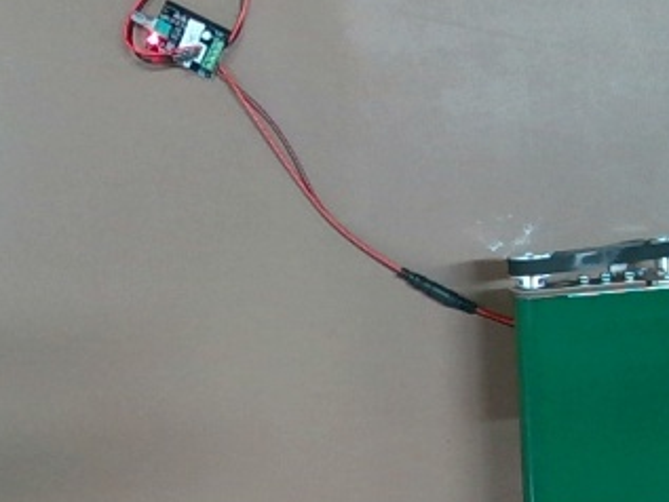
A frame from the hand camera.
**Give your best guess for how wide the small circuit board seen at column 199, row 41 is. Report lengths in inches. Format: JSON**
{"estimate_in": 1.4}

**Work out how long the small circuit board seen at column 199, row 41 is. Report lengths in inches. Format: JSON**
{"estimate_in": 1.9}

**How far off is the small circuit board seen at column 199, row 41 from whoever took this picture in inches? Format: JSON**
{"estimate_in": 21.5}

